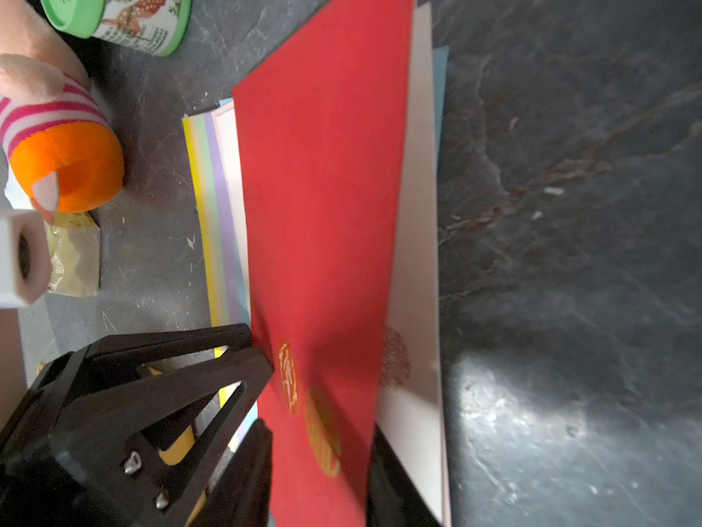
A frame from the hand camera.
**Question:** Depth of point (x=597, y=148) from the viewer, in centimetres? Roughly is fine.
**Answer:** 9 cm

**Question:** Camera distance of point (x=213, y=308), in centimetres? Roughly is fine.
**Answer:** 20 cm

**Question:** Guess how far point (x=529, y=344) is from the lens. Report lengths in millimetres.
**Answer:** 104 mm

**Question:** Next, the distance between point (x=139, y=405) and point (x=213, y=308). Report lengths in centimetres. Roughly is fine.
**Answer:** 10 cm

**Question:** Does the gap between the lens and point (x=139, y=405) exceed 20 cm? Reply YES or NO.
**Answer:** NO

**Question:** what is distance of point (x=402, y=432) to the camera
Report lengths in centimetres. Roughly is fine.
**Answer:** 13 cm

